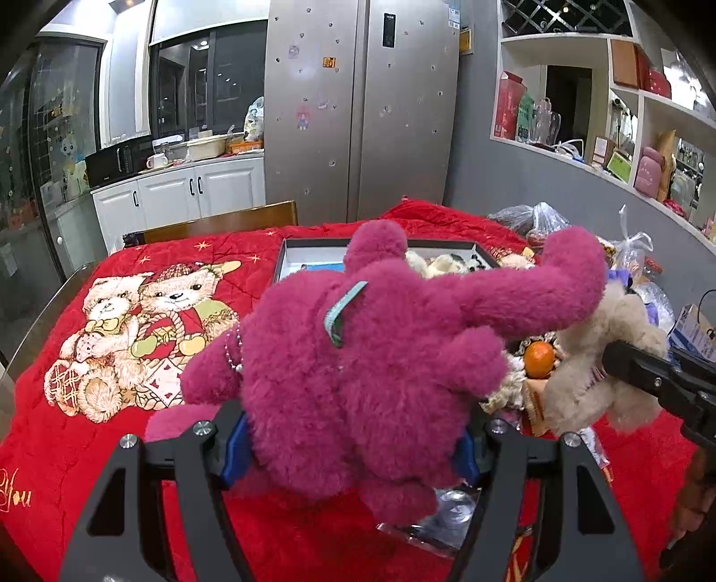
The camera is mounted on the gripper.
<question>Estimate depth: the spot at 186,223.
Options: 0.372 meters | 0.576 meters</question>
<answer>0.576 meters</answer>
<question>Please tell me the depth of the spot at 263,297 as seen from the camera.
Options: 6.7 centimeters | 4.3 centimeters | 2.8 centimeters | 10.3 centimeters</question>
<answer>10.3 centimeters</answer>
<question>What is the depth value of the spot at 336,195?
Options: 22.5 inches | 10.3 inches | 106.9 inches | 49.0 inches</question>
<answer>49.0 inches</answer>
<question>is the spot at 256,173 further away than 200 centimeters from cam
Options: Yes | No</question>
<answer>No</answer>
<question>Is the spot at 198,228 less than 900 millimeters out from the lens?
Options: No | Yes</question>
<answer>Yes</answer>
